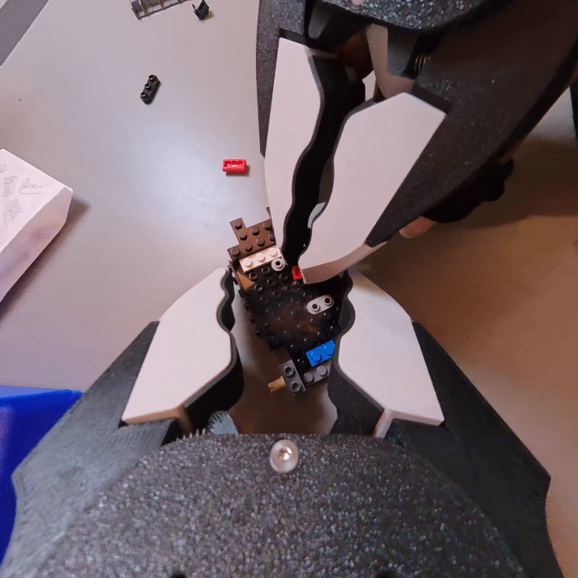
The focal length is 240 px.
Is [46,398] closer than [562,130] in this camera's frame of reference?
Yes

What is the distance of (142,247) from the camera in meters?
0.17

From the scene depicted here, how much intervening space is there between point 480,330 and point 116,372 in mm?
167

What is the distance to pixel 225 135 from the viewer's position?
177 millimetres

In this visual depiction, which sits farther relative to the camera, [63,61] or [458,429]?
[63,61]

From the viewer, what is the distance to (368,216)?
0.08 metres

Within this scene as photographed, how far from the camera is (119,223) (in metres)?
0.17

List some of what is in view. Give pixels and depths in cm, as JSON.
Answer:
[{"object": "white strip", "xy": [261, 259], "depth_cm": 14.1}, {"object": "brown stepped plate", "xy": [253, 237], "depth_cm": 14.6}, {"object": "grey table", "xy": [125, 187], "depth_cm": 17.8}, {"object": "folded printed sheet", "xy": [22, 206], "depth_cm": 17.0}, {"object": "black studded brick assembly", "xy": [290, 312], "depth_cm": 13.7}, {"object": "blue plate", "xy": [319, 355], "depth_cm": 12.8}]

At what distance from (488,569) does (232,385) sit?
2.36 inches

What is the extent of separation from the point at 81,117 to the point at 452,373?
0.977 feet

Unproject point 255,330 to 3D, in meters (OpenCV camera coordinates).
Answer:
(-0.020, 0.024, 0.140)

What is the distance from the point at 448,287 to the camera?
0.456 feet

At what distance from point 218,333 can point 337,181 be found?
6.7 centimetres

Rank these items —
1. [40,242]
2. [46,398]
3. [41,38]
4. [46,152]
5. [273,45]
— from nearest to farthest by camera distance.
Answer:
[273,45]
[46,398]
[40,242]
[46,152]
[41,38]

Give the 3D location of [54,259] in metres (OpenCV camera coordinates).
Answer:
(-0.166, -0.021, 0.172)

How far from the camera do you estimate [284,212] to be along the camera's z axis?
113 millimetres

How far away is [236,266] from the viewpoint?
0.476 feet

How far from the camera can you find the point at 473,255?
0.462ft
